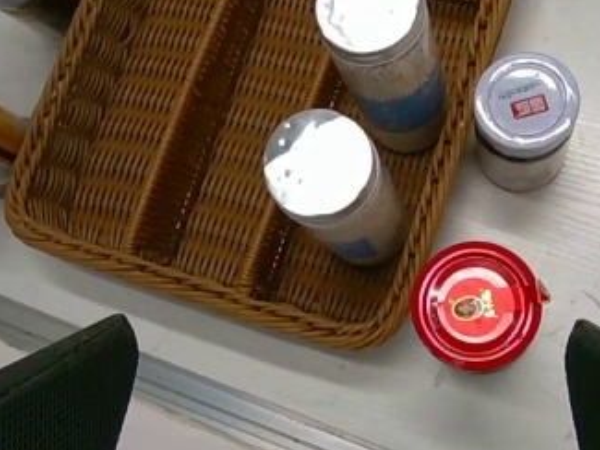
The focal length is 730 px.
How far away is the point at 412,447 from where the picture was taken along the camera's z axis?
0.48 metres

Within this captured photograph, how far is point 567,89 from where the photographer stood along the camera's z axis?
406 mm

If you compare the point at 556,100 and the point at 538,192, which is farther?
the point at 538,192

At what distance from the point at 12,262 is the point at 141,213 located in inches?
5.91

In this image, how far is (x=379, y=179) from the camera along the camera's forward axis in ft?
1.24

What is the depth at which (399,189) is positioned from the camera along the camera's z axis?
50.9 cm

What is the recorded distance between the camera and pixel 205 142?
545mm

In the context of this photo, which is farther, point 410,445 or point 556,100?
point 410,445

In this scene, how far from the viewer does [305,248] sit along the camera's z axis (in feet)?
1.70

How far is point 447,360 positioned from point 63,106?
0.34 meters

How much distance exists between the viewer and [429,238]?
1.458 ft

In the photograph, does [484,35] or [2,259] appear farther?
[2,259]

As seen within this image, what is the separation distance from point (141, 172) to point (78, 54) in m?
0.09

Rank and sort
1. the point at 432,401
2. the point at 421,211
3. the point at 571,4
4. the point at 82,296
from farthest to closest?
the point at 82,296 → the point at 571,4 → the point at 432,401 → the point at 421,211

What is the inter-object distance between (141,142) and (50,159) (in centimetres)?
6.6

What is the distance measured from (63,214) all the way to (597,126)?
0.40 m

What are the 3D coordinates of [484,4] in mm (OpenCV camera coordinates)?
(121, -144, 466)

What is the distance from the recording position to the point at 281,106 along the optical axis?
547mm

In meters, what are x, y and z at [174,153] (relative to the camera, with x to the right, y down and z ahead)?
(-0.085, -0.049, 0.514)

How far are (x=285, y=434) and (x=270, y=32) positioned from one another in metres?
0.30

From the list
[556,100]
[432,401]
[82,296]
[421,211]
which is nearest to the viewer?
[556,100]

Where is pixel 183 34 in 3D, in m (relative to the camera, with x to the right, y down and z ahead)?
(-0.089, -0.148, 0.581)

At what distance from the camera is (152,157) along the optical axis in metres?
0.56
